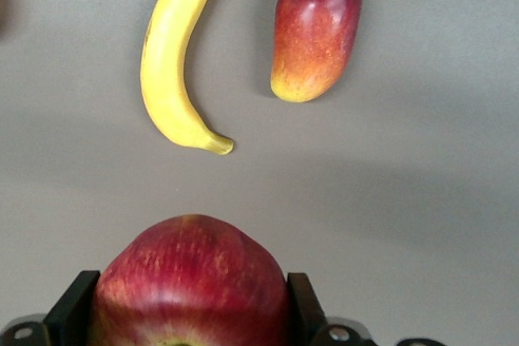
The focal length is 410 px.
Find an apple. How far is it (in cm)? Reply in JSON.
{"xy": [190, 308], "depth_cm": 12.7}
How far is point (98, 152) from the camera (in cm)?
42.5
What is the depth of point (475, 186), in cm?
38.5
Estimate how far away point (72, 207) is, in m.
0.447
